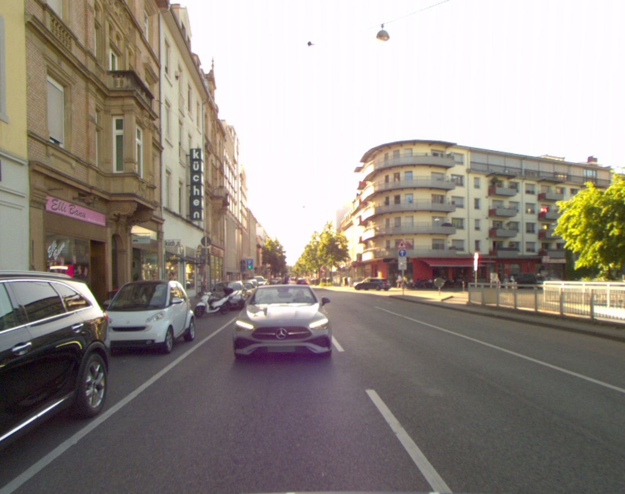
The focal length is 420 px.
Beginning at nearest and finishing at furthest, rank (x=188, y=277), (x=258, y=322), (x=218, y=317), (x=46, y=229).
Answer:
(x=258, y=322)
(x=46, y=229)
(x=218, y=317)
(x=188, y=277)

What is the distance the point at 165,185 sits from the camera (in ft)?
75.3

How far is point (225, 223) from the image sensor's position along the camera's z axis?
1751 inches

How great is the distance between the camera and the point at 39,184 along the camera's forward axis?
36.4 feet

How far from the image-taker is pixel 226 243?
4439 centimetres

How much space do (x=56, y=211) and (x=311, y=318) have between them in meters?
8.75

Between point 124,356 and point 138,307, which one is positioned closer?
point 124,356

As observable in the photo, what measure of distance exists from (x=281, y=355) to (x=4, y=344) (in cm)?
442

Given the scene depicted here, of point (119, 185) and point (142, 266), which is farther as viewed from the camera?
point (142, 266)

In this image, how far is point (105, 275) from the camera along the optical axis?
14.9 metres

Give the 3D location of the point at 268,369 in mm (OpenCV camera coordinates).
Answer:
(-898, 2219, 7514)

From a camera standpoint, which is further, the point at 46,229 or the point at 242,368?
the point at 46,229

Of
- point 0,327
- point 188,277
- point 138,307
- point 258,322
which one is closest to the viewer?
point 0,327

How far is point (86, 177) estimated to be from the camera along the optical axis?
13908 millimetres

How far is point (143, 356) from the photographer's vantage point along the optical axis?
888 centimetres

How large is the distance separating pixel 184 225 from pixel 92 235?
504 inches

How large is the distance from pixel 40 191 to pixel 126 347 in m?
5.88

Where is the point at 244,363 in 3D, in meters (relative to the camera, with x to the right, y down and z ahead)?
(-1.30, 2.05, 7.30)

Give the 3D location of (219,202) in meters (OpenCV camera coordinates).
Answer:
(-8.77, -3.83, 37.59)

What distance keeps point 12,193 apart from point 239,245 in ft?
150

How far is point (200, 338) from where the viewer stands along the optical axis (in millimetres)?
11651

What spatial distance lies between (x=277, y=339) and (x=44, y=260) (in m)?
7.83

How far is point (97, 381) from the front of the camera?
4.76 metres
